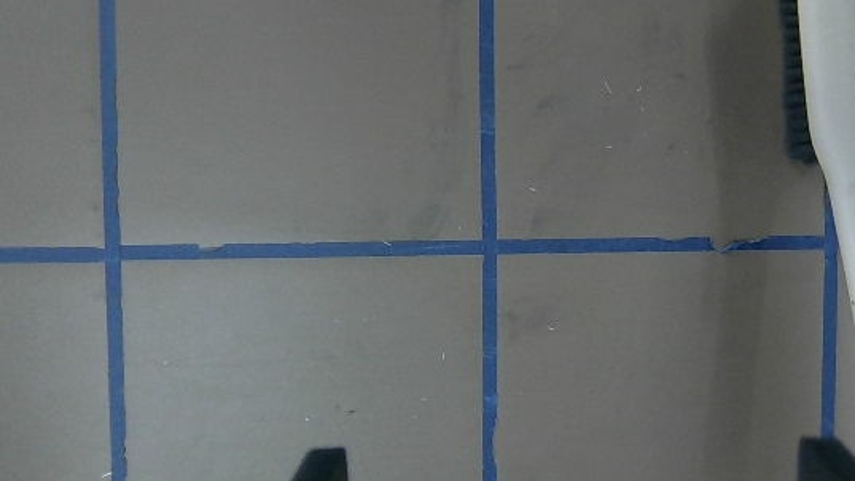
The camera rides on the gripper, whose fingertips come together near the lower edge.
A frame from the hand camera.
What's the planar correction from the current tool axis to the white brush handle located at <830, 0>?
0.181 m right / 0.145 m up

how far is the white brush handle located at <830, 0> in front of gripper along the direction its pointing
0.313 m

